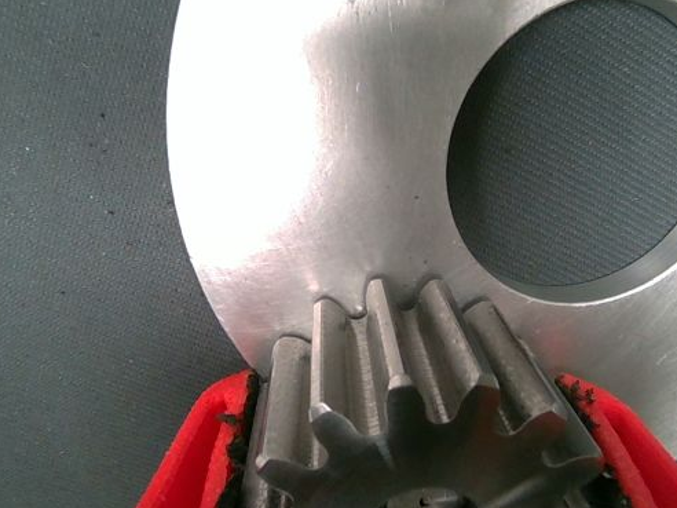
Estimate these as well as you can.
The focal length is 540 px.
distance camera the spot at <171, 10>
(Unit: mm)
Depth: 84 millimeters.
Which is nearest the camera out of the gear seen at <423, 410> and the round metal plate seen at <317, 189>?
It's the gear.
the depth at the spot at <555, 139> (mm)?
The depth is 92 millimeters.
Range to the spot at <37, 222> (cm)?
The camera is 9 centimeters from the spot at <37, 222>.
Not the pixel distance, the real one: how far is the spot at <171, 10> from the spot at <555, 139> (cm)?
It's about 7 centimeters.
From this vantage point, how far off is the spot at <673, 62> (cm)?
Roughly 9 centimeters.
